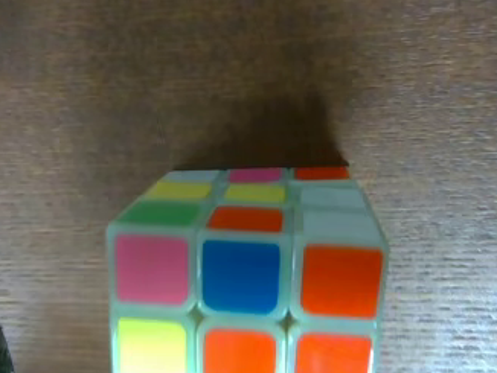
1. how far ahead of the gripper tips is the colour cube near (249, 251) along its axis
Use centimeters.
0.9 cm
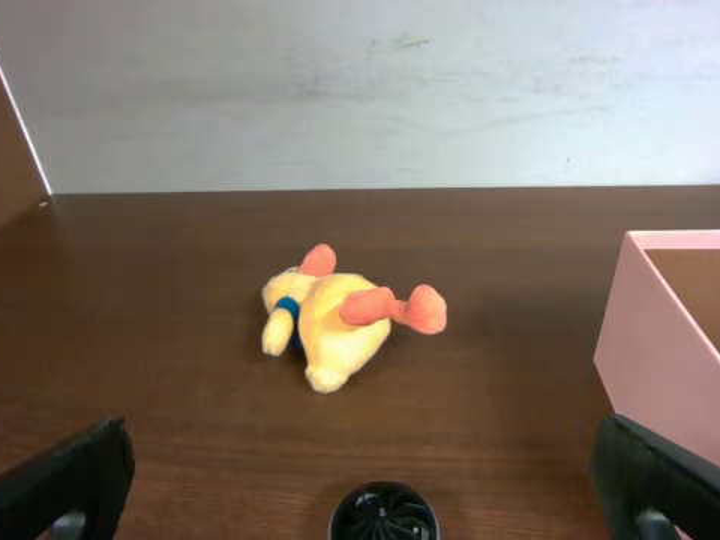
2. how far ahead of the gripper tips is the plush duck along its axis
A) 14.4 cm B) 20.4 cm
B) 20.4 cm
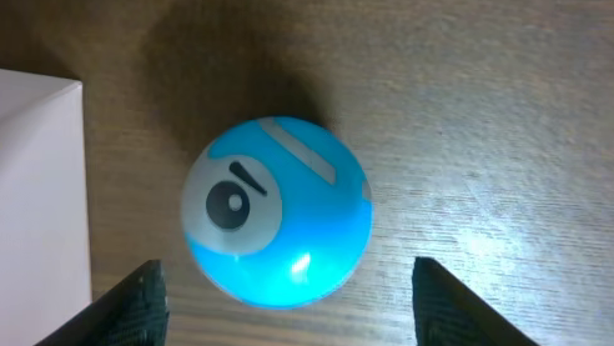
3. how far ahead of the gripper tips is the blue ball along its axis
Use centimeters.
1.3 cm
